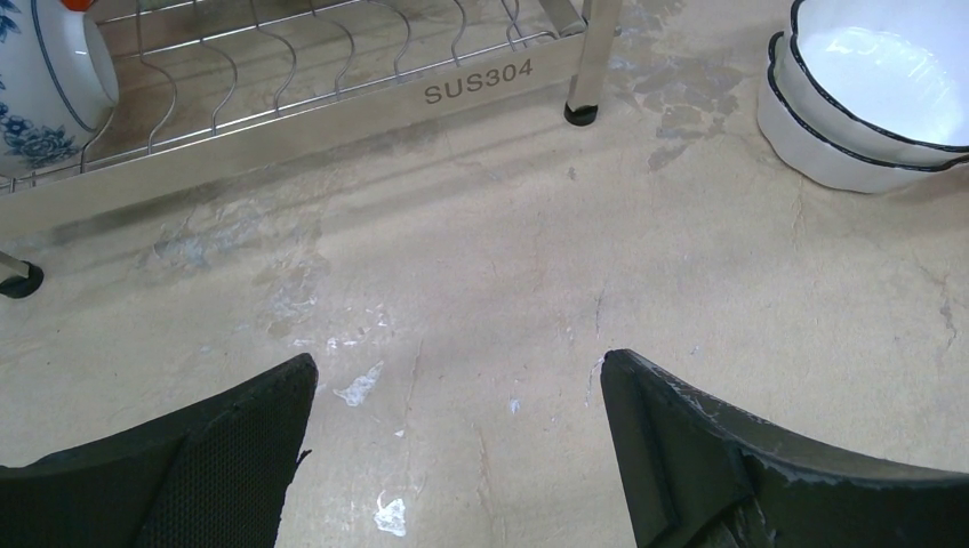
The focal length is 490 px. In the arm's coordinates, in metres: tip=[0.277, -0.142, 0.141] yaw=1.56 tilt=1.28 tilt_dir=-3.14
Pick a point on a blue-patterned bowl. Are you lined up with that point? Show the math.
Blue-patterned bowl: at (58, 80)
Spot straight below the gripper: (482, 430)
Offset right in the picture ≈ -0.213 m
Offset up in the picture ≈ 0.155 m
Picture right, in the arm's axes = (cos(yaw), sin(yaw)) = (cos(1.56), sin(1.56)) = (0.011, 1.000)
Picture up, in the arm's axes = (-sin(yaw), cos(yaw)) = (-1.000, 0.011)
Move = offset right × picture right + offset up × picture up = -0.213 × (0.011, 1.000) + 0.155 × (-1.000, 0.011) = (-0.157, -0.211) m
Goal = tip + move = (0.277, -0.142) + (-0.157, -0.211) = (0.120, -0.353) m
Length of the move = √((-0.157)² + (-0.211)²) = 0.263 m
Lined up (within 0.02 m)? 0.263 ≥ 0.02, so no
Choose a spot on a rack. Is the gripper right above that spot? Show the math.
Rack: at (247, 73)
Spot straight below the gripper: (482, 430)
Offset right in the picture ≈ -0.183 m
Offset up in the picture ≈ 0.261 m
Picture right, in the arm's axes = (cos(yaw), sin(yaw)) = (cos(1.56), sin(1.56)) = (0.011, 1.000)
Picture up, in the arm's axes = (-sin(yaw), cos(yaw)) = (-1.000, 0.011)
Move = offset right × picture right + offset up × picture up = -0.183 × (0.011, 1.000) + 0.261 × (-1.000, 0.011) = (-0.263, -0.180) m
Goal = tip + move = (0.277, -0.142) + (-0.263, -0.180) = (0.014, -0.322) m
Length of the move = √((-0.263)² + (-0.180)²) = 0.319 m
Lined up (within 0.02 m)? 0.319 ≥ 0.02, so no
